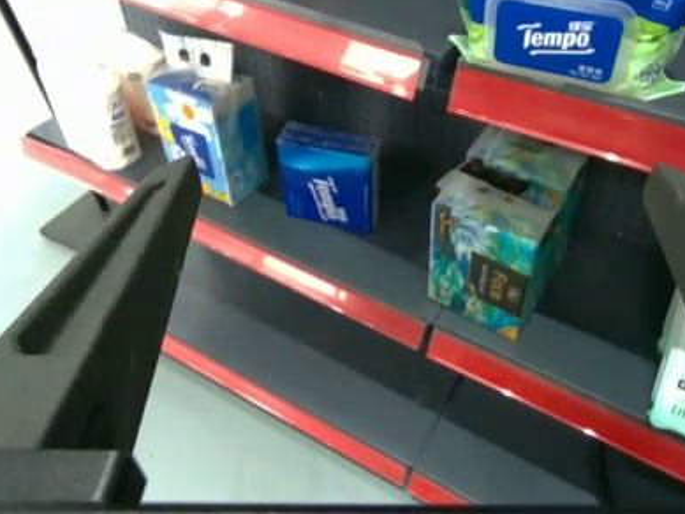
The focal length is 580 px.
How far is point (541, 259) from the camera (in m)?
0.676
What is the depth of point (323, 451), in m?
1.215
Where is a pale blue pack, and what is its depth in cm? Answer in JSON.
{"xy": [205, 111], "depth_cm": 85.5}
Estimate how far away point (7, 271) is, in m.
1.723
